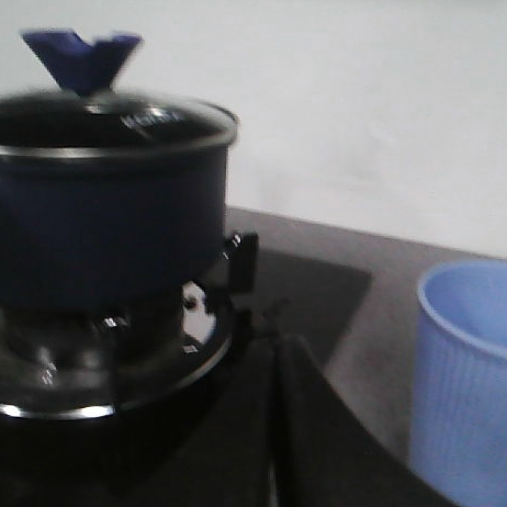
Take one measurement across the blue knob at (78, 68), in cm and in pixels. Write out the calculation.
Real span ≈ 3.0 cm
Endpoints: (77, 93), (81, 38)
Apparent span = √((81 − 77)² + (93 − 38)²) = 55 px
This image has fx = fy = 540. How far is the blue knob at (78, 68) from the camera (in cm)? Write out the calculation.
Distance = focal length × real span / apparent span = 540 × 3.0 / 55 = 29.5 cm
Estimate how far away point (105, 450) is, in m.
0.272
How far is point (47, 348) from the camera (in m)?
0.303
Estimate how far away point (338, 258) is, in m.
0.485
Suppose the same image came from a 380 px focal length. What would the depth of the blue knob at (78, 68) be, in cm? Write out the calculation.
Distance = focal length × real span / apparent span = 380 × 3.0 / 55 = 20.7 cm
